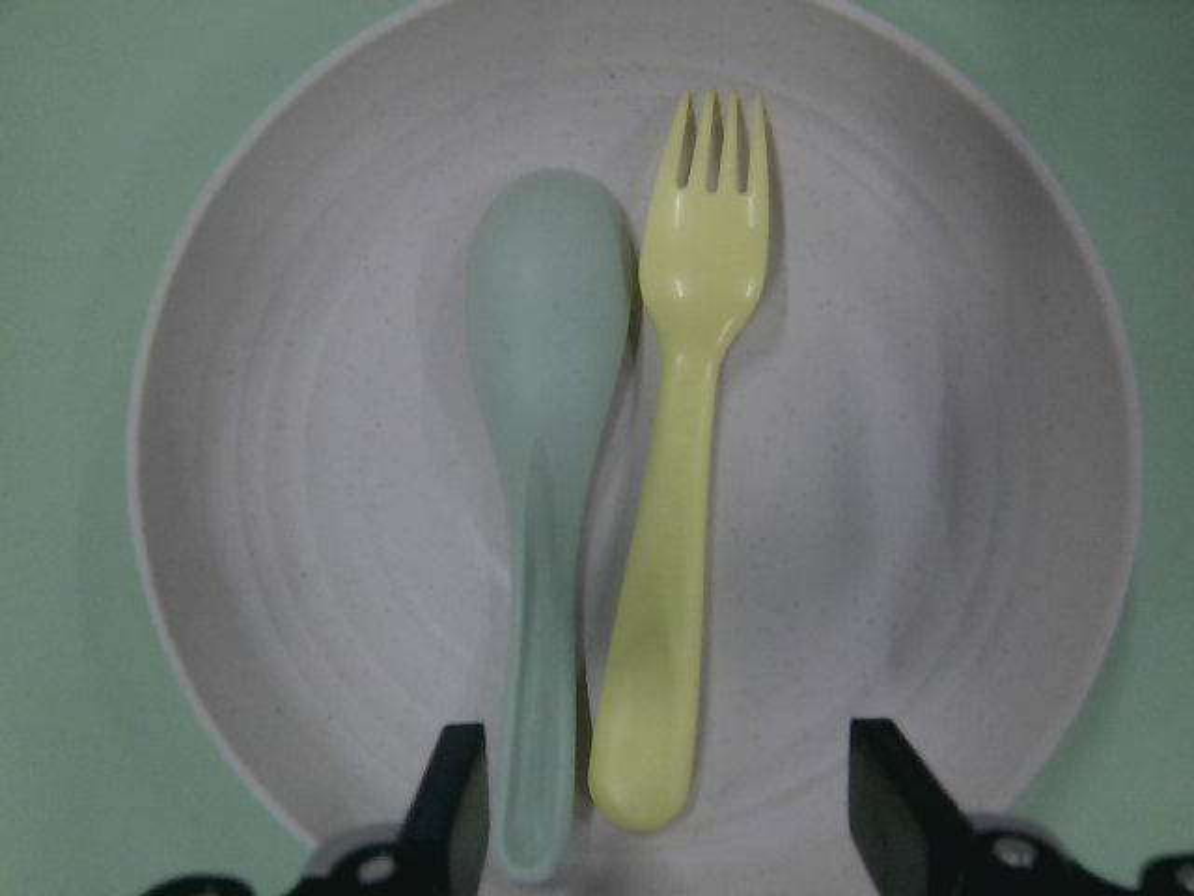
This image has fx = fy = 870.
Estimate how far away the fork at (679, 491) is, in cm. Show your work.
True size ≈ 15.8 cm
Opposite edges: (646, 829), (718, 108)
Apparent size = √((718 - 646)² + (829 - 108)²) = 725 px
Distance from the camera = focal length · true size / apparent size = 870 · 15.8 / 725 = 19.0 cm
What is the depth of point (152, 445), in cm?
17.5
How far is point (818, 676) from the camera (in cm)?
19.6
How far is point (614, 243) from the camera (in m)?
0.18
